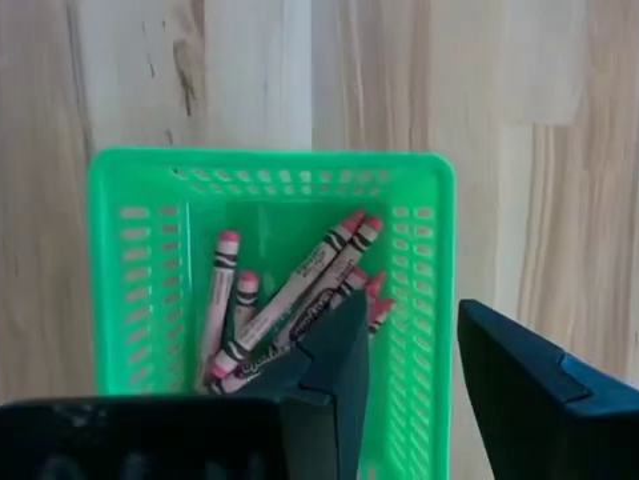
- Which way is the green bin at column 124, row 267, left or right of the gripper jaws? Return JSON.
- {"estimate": "left"}
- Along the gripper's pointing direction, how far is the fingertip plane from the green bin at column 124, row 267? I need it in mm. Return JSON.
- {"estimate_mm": 33}
